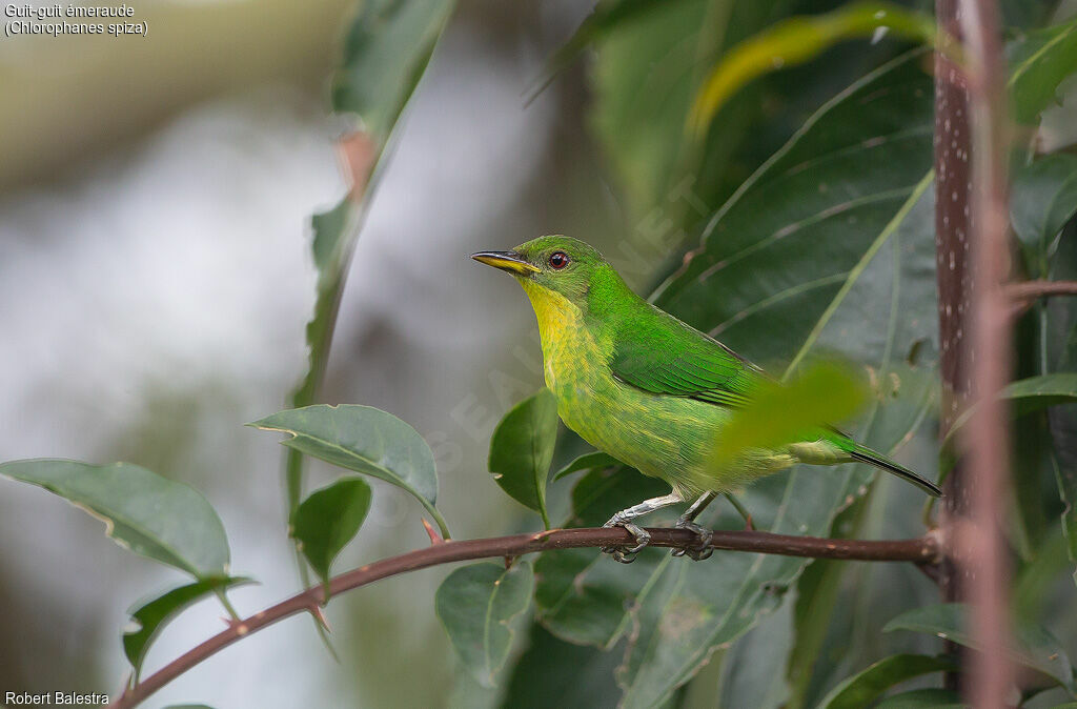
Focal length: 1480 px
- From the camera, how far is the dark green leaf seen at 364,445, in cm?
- 30.4 centimeters
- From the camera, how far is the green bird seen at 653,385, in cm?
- 40.1 centimeters
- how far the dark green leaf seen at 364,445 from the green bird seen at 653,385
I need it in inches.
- 4.6 inches
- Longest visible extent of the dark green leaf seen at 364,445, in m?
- 0.039 meters
